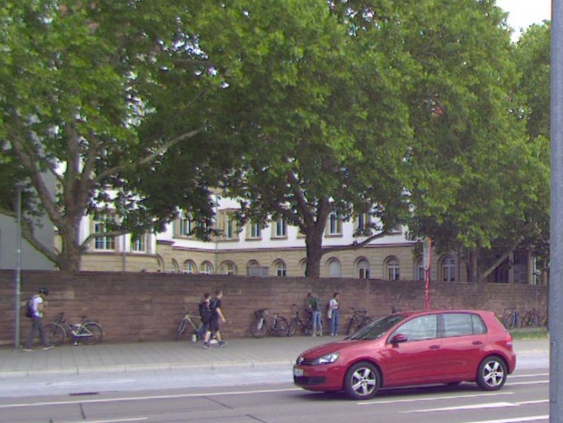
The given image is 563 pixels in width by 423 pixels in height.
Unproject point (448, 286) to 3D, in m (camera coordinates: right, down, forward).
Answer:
(7.75, 3.34, 34.23)

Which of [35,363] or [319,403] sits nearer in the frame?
[319,403]

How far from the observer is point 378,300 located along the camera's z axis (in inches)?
1237

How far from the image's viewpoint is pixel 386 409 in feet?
33.3

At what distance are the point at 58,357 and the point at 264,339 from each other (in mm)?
6773

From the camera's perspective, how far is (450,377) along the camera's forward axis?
575 inches

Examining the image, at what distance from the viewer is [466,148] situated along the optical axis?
27474 millimetres

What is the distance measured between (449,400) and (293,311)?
1814 centimetres

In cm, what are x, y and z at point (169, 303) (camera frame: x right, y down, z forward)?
(-361, 300, 2636)

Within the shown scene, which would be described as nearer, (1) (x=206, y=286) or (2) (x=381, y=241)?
(1) (x=206, y=286)

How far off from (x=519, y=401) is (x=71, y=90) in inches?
598

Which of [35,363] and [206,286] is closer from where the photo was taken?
[35,363]

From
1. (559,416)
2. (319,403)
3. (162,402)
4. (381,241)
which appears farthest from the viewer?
(381,241)

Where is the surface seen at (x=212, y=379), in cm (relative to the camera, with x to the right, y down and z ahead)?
(-139, 338, 1605)

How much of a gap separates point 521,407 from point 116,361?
11390mm

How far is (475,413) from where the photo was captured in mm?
9264

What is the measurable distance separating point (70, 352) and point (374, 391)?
390 inches

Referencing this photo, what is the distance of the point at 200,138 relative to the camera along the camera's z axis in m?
27.4

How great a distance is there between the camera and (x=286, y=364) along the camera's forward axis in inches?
728

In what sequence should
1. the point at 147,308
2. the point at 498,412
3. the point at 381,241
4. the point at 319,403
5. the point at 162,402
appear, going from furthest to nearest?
1. the point at 381,241
2. the point at 147,308
3. the point at 162,402
4. the point at 319,403
5. the point at 498,412

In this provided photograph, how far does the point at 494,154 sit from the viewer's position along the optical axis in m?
27.0

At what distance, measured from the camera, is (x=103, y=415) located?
10.8 meters

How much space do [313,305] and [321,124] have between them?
8673 millimetres
